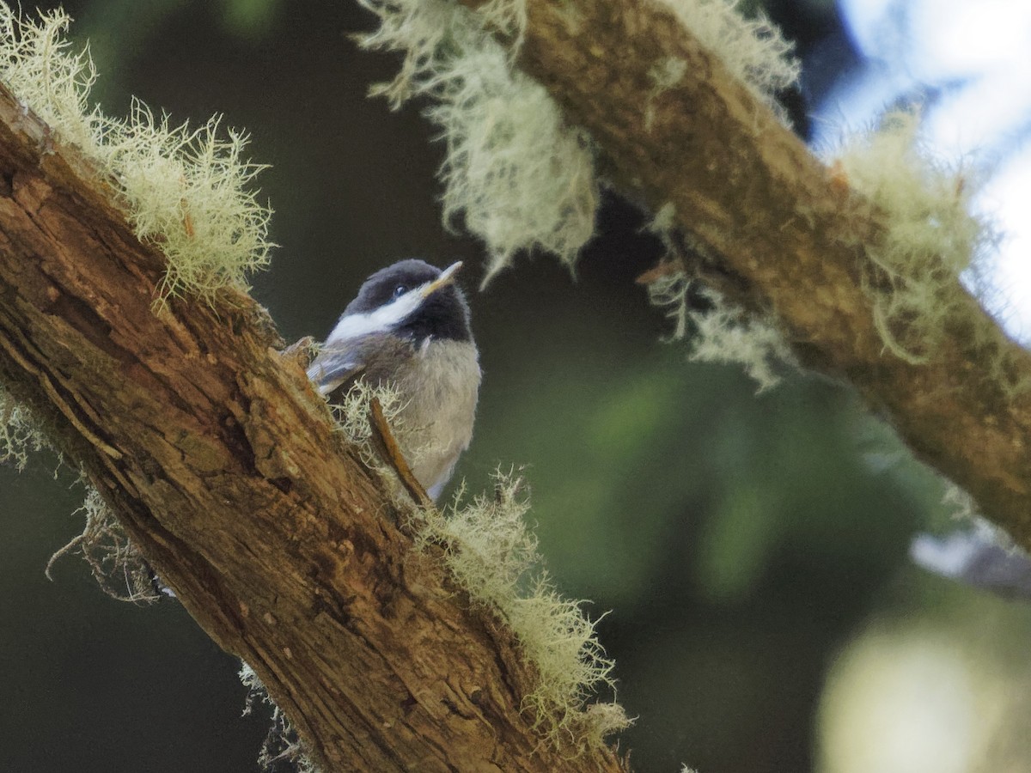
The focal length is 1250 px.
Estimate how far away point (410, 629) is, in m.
0.340
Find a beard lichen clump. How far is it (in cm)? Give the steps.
Pixel: (529, 611)
Opposite edges: (460, 491), (603, 743)
Span in the image = sqrt((603 - 460)^2 + (743 - 491)^2) = 290 px
Physical span: about 8.3 cm
Depth = focal length * physical span / span in the image = 1250 * 8.3 / 290 = 35.8 cm
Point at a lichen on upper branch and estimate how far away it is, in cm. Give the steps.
Pixel: (919, 237)
Opposite edges: (891, 113), (942, 340)
Span in the image = sqrt((942 - 891)^2 + (340 - 113)^2) = 233 px
Physical span: about 7.1 cm
Depth = focal length * physical span / span in the image = 1250 * 7.1 / 233 = 38.1 cm
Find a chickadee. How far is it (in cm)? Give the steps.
Pixel: (411, 361)
Opposite edges: (385, 268), (447, 483)
Span in the image = sqrt((447 - 385)^2 + (483 - 268)^2) = 224 px
Physical span: about 8.0 cm
Depth = focal length * physical span / span in the image = 1250 * 8.0 / 224 = 44.6 cm
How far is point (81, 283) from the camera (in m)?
0.304
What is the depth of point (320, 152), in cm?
46.1
